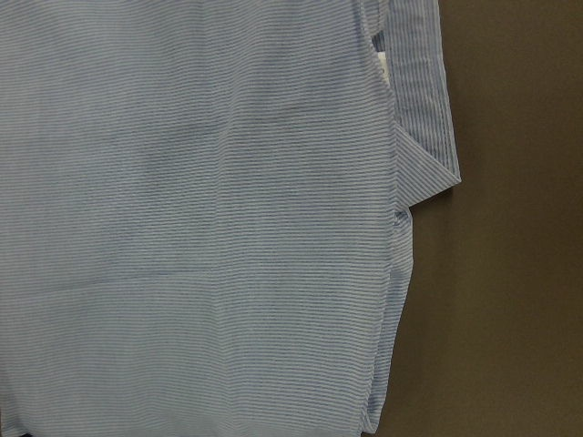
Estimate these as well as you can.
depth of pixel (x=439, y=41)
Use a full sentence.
Pixel (x=439, y=41) has a depth from the camera of 276 millimetres.
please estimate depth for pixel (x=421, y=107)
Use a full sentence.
Looking through the camera, pixel (x=421, y=107) is about 277 millimetres away.
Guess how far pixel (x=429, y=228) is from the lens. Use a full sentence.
Relative to the camera, pixel (x=429, y=228) sits at a depth of 291 millimetres.
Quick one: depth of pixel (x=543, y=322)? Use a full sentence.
The depth at pixel (x=543, y=322) is 280 millimetres.
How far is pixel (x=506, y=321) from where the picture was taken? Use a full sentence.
The picture puts pixel (x=506, y=321) at a depth of 285 millimetres.
